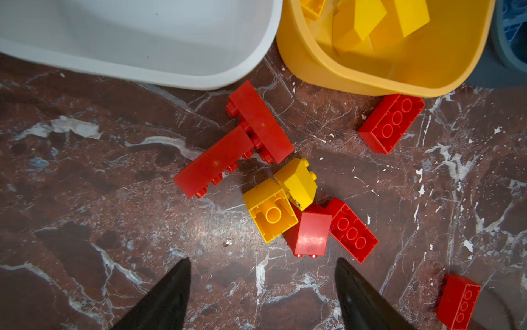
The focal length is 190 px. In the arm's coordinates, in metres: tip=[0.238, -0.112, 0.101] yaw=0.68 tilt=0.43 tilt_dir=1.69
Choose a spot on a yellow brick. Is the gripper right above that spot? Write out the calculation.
Yellow brick: pixel (359, 15)
Spot straight below the gripper: (238, 209)
Offset right in the picture ≈ 0.097 m
Offset up in the picture ≈ 0.158 m
Picture right, in the arm's axes = (cos(yaw), sin(yaw)) = (cos(0.68), sin(0.68)) = (0.778, 0.629)
Picture up, in the arm's axes = (-sin(yaw), cos(yaw)) = (-0.629, 0.778)
Move = offset right * picture right + offset up * picture up = 0.097 * (0.778, 0.629) + 0.158 * (-0.629, 0.778) = (-0.024, 0.184) m
New position = tip + move = (0.238, -0.112) + (-0.024, 0.184) = (0.214, 0.072) m
Length of the move = sqrt((-0.024)^2 + 0.184^2) = 0.186 m
Lined up (within 0.02 m)? 0.186 >= 0.02, so no
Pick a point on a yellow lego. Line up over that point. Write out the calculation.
Yellow lego: pixel (271, 212)
Spot straight below the gripper: (238, 209)
Offset right in the picture ≈ 0.023 m
Offset up in the picture ≈ 0.007 m
Picture right, in the arm's axes = (cos(yaw), sin(yaw)) = (cos(0.68), sin(0.68)) = (0.778, 0.629)
Picture up, in the arm's axes = (-sin(yaw), cos(yaw)) = (-0.629, 0.778)
Move = offset right * picture right + offset up * picture up = 0.023 * (0.778, 0.629) + 0.007 * (-0.629, 0.778) = (0.013, 0.020) m
New position = tip + move = (0.238, -0.112) + (0.013, 0.020) = (0.251, -0.092) m
Length of the move = sqrt(0.013^2 + 0.020^2) = 0.024 m
Lined up before the move (within 0.02 m)? 0.024 >= 0.02, so no
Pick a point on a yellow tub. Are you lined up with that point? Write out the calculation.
Yellow tub: pixel (431, 62)
Spot straight below the gripper: (238, 209)
Offset right in the picture ≈ 0.172 m
Offset up in the picture ≈ 0.128 m
Picture right, in the arm's axes = (cos(yaw), sin(yaw)) = (cos(0.68), sin(0.68)) = (0.778, 0.629)
Picture up, in the arm's axes = (-sin(yaw), cos(yaw)) = (-0.629, 0.778)
Move = offset right * picture right + offset up * picture up = 0.172 * (0.778, 0.629) + 0.128 * (-0.629, 0.778) = (0.053, 0.208) m
New position = tip + move = (0.238, -0.112) + (0.053, 0.208) = (0.291, 0.096) m
Length of the move = sqrt(0.053^2 + 0.208^2) = 0.215 m
Lined up (within 0.02 m)? 0.215 >= 0.02, so no
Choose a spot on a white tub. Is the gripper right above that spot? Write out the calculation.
White tub: pixel (185, 44)
Spot straight below the gripper: (238, 209)
Offset right in the picture ≈ -0.042 m
Offset up in the picture ≈ 0.136 m
Picture right, in the arm's axes = (cos(yaw), sin(yaw)) = (cos(0.68), sin(0.68)) = (0.778, 0.629)
Picture up, in the arm's axes = (-sin(yaw), cos(yaw)) = (-0.629, 0.778)
Move = offset right * picture right + offset up * picture up = -0.042 * (0.778, 0.629) + 0.136 * (-0.629, 0.778) = (-0.118, 0.079) m
New position = tip + move = (0.238, -0.112) + (-0.118, 0.079) = (0.120, -0.033) m
Length of the move = sqrt((-0.118)^2 + 0.079^2) = 0.142 m
Lined up (within 0.02 m)? 0.142 >= 0.02, so no
